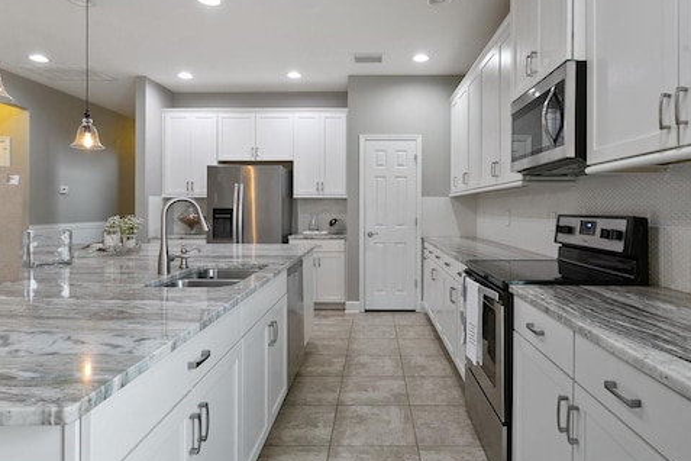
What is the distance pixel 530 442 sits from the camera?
5.27ft

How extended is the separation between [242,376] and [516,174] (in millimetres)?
1876

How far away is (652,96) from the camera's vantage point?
1.21 meters

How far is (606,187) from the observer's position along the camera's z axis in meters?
2.08

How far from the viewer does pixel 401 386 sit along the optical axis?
2983mm

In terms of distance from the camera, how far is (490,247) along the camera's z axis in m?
3.67

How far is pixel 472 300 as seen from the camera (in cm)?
215

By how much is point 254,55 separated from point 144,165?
2028 millimetres

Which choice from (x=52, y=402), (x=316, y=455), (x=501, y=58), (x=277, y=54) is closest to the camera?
(x=52, y=402)

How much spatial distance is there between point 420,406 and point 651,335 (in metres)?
1.86

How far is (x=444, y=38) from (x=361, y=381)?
306 cm

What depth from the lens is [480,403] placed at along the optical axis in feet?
7.22

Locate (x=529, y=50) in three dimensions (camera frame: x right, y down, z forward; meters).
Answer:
(0.93, -0.91, 2.06)

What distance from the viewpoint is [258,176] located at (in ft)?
17.0

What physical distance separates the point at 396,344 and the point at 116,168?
6166 millimetres

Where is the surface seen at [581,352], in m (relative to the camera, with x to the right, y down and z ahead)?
(0.67, 0.34, 1.19)

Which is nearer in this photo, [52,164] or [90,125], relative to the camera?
[90,125]

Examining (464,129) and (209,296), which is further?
(464,129)

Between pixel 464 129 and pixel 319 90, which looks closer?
pixel 464 129

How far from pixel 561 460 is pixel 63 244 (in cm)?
236

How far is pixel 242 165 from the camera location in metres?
5.47

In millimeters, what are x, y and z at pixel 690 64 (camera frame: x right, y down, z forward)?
(909, -436, 1051)

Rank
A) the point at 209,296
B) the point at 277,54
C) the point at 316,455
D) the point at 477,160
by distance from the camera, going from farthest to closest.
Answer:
the point at 277,54, the point at 477,160, the point at 316,455, the point at 209,296
